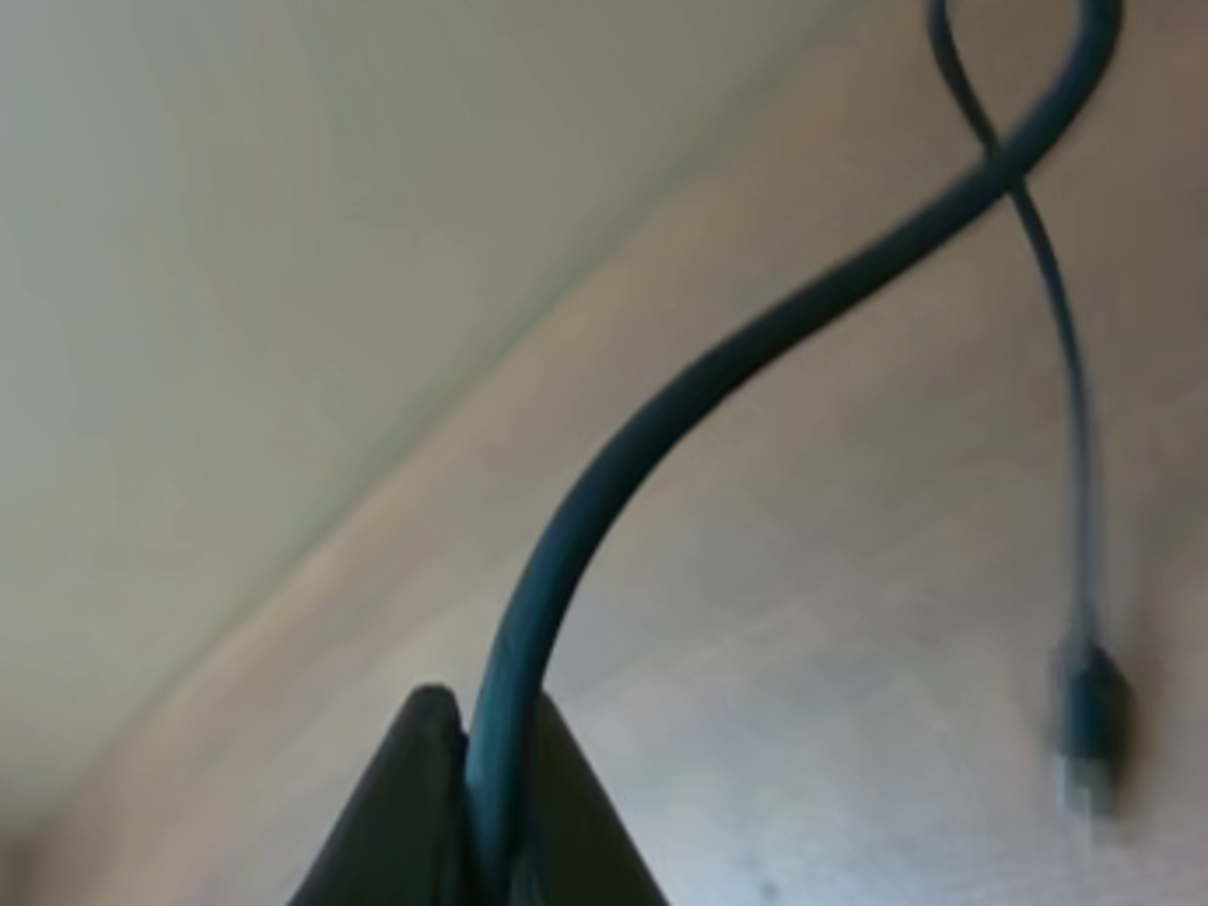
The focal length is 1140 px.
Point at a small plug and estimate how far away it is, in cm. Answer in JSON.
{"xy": [1094, 687], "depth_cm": 27.5}
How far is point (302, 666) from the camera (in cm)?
71.7
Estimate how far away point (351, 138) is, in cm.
56.3
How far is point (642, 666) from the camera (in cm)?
42.8
